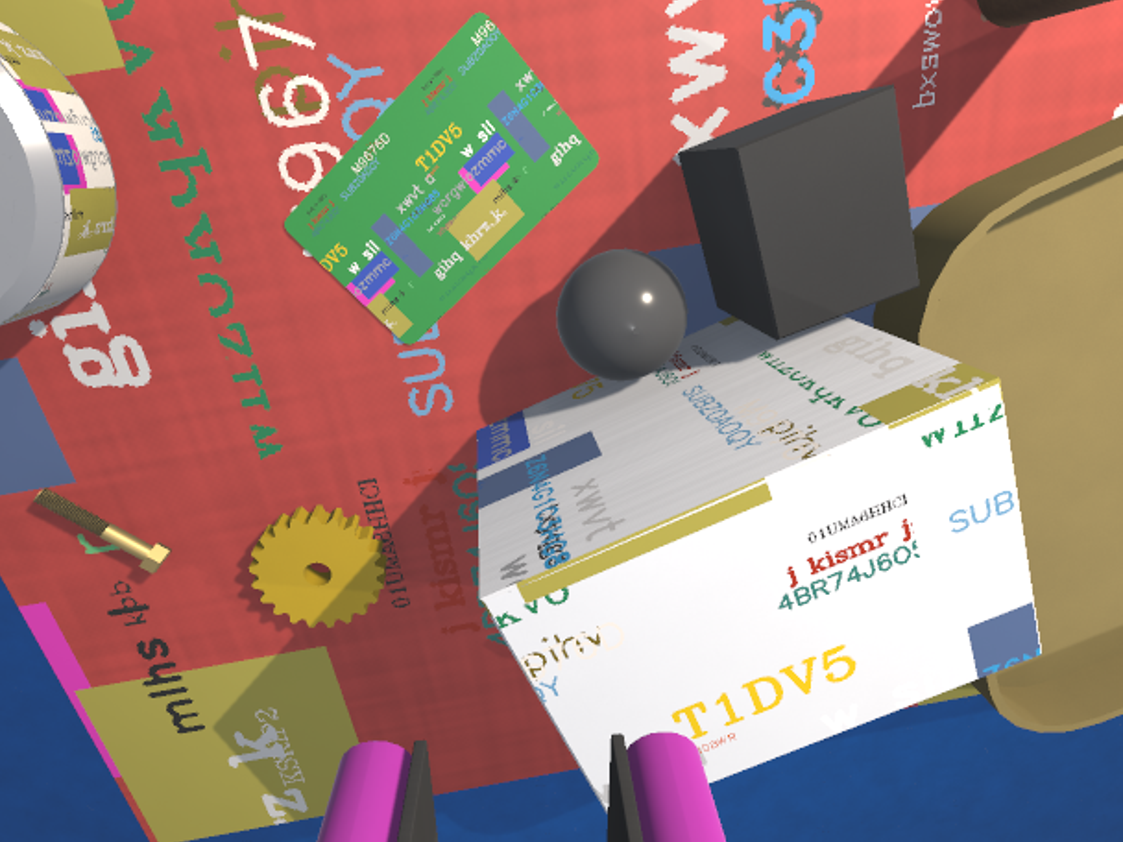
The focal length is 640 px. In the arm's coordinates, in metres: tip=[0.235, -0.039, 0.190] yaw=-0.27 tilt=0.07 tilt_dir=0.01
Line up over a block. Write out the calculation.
Block: at (806, 213)
Going straight down, the gripper lands at: (491, 415)
Error right in the image ≈ 0.081 m
Error up in the image ≈ 0.069 m
Image right, in the arm's axes = (cos(yaw), sin(yaw)) = (cos(-0.27), sin(-0.27)) = (0.964, -0.267)
Image up, in the arm's axes = (-sin(yaw), cos(yaw)) = (0.267, 0.964)
Move = error right × image right + error up × image up = 0.081 × (0.964, -0.267) + 0.069 × (0.267, 0.964) = (0.097, 0.045) m
Goal = tip + move = (0.235, -0.039) + (0.097, 0.045) = (0.332, 0.006) m
Distance to move = √(0.097² + 0.045²) = 0.107 m
Lined up already (within 0.02 m)? 0.107 ≥ 0.02, so no
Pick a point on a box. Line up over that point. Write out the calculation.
Box: at (754, 543)
Going straight down, the gripper lands at: (491, 415)
Error right in the image ≈ 0.055 m
Error up in the image ≈ 0.005 m (measured in the arm's xy plane; from this camera angle, the point appears below the landing spot)
Image right, in the arm's axes = (cos(yaw), sin(yaw)) = (cos(-0.27), sin(-0.27)) = (0.964, -0.267)
Image up, in the arm's axes = (-sin(yaw), cos(yaw)) = (0.267, 0.964)
Move = error right × image right + error up × image up = 0.055 × (0.964, -0.267) + 0.005 × (0.267, 0.964) = (0.054, -0.010) m
Goal = tip + move = (0.235, -0.039) + (0.054, -0.010) = (0.289, -0.049) m
Distance to move = √(0.054² + (-0.010)²) = 0.055 m
Lined up already (within 0.02 m)? 0.055 ≥ 0.02, so no
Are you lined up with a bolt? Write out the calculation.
Bolt: at (106, 530)
Going straight down, the gripper lands at: (491, 415)
Error right in the image ≈ -0.136 m
Error up in the image ≈ -0.034 m
Image right, in the arm's axes = (cos(yaw), sin(yaw)) = (cos(-0.27), sin(-0.27)) = (0.964, -0.267)
Image up, in the arm's axes = (-sin(yaw), cos(yaw)) = (0.267, 0.964)
Move = error right × image right + error up × image up = -0.136 × (0.964, -0.267) + (-0.034) × (0.267, 0.964) = (-0.140, 0.004) m
Goal = tip + move = (0.235, -0.039) + (-0.140, 0.004) = (0.095, -0.035) m
Distance to move = √((-0.140)² + 0.004²) = 0.140 m
Lined up (within 0.02 m)? 0.140 ≥ 0.02, so no
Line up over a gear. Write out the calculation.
Gear: at (327, 547)
Going straight down, the gripper lands at: (491, 415)
Error right in the image ≈ -0.060 m
Error up in the image ≈ -0.045 m
Image right, in the arm's axes = (cos(yaw), sin(yaw)) = (cos(-0.27), sin(-0.27)) = (0.964, -0.267)
Image up, in the arm's axes = (-sin(yaw), cos(yaw)) = (0.267, 0.964)
Move = error right × image right + error up × image up = -0.060 × (0.964, -0.267) + (-0.045) × (0.267, 0.964) = (-0.070, -0.027) m
Goal = tip + move = (0.235, -0.039) + (-0.070, -0.027) = (0.165, -0.066) m
Distance to move = √((-0.070)² + (-0.027)²) = 0.075 m
Lined up already (within 0.02 m)? 0.075 ≥ 0.02, so no
